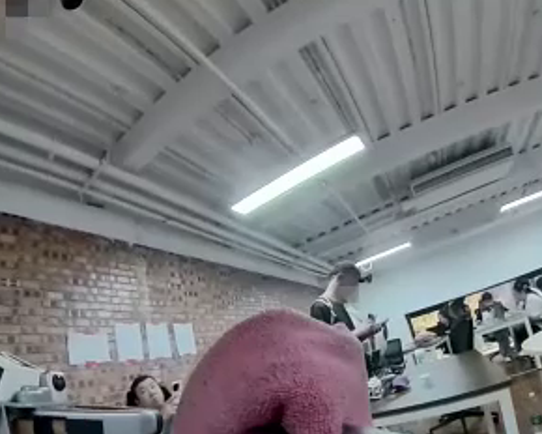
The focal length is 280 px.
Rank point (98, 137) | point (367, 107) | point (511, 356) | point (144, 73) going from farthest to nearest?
point (511, 356) > point (367, 107) > point (98, 137) > point (144, 73)

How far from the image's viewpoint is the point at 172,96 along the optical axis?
1.995 metres

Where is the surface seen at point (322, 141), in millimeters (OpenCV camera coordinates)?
(498, -771, 2852)

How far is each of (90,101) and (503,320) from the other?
491.7 cm

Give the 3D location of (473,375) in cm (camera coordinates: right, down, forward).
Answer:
(100.1, 74.7, 101.8)

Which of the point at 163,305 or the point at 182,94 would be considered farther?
the point at 163,305

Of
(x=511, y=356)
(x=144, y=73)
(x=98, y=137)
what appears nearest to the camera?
(x=144, y=73)

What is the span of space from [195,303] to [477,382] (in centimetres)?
255.5

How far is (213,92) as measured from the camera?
1.821 metres

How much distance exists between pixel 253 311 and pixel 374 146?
2450mm

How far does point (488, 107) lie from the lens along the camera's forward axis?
7.848 feet

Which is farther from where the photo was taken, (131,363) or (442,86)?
(442,86)

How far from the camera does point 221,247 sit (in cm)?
351.7

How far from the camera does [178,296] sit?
265.2 cm

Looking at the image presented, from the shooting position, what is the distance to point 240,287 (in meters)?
3.533

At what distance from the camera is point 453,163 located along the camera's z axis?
3235 mm

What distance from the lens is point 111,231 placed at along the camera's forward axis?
2352 millimetres

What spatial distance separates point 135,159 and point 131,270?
3.042ft

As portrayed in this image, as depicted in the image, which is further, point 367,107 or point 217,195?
point 217,195

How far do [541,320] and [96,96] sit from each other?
17.300 feet

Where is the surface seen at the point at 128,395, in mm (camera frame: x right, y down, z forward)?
(-1008, 1122, 1576)

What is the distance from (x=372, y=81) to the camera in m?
2.281

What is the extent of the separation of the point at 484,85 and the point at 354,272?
240.1cm
